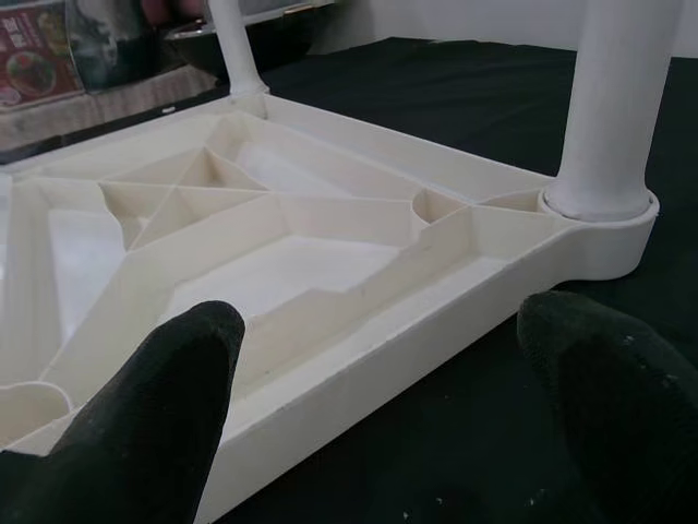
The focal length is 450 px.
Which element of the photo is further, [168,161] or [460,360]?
[168,161]

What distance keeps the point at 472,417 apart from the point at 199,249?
199 millimetres

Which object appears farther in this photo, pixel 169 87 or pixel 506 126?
pixel 169 87

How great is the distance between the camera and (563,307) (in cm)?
8.8

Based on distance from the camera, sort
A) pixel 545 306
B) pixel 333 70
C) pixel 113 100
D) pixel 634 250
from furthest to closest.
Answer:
pixel 113 100, pixel 333 70, pixel 634 250, pixel 545 306

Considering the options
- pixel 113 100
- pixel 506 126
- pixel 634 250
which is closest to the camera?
pixel 634 250

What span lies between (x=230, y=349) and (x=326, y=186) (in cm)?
29.8

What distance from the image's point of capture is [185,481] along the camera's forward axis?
7.1 cm

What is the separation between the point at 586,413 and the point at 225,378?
0.066 meters

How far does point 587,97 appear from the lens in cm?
20.6

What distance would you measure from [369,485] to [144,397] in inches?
5.02

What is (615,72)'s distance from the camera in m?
0.195

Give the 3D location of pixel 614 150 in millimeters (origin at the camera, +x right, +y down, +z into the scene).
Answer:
(118, -54, 210)

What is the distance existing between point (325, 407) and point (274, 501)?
41 mm

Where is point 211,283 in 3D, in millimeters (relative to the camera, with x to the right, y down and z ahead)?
(-95, 12, 285)

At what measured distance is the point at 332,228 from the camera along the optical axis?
297mm

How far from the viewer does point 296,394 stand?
15.9cm

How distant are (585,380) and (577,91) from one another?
0.584 feet

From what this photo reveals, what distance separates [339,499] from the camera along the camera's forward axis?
16.7 cm

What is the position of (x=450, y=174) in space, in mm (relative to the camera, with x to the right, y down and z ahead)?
(61, -62, 305)

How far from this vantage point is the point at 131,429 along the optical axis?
60mm

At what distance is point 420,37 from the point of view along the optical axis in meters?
0.868
